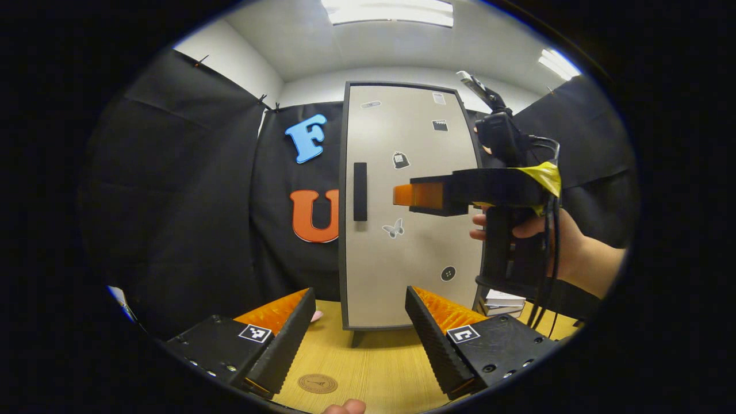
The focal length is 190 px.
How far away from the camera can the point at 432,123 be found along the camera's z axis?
1.561 ft

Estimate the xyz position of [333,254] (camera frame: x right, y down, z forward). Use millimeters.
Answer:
(-164, 281, 933)

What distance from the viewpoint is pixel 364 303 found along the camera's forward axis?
1.404 feet

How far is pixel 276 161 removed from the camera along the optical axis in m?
1.03

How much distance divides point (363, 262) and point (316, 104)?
4.183ft

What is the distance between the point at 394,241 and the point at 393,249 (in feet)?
0.08

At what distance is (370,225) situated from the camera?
44.4cm

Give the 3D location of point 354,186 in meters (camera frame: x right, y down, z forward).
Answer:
(-0.025, -0.058, 0.442)

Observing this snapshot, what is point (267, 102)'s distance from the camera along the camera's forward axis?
1058 mm

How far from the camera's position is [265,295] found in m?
0.94

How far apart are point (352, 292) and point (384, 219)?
231 millimetres

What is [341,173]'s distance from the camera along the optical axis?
1.505ft

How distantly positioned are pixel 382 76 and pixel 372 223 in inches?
80.45

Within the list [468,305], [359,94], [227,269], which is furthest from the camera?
[227,269]

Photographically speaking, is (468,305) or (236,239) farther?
(236,239)

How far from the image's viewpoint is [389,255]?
17.24 inches

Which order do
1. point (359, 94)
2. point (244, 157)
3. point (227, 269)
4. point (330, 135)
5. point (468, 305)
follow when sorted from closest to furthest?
point (468, 305) < point (359, 94) < point (227, 269) < point (244, 157) < point (330, 135)

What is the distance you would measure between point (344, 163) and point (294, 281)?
86.5 cm

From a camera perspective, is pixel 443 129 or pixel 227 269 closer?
pixel 443 129

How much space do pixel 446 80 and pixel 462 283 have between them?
2.23 m

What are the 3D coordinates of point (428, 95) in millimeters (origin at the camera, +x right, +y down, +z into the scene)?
(215, -434, 489)

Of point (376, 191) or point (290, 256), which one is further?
point (290, 256)

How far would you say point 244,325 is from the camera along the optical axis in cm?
6.6
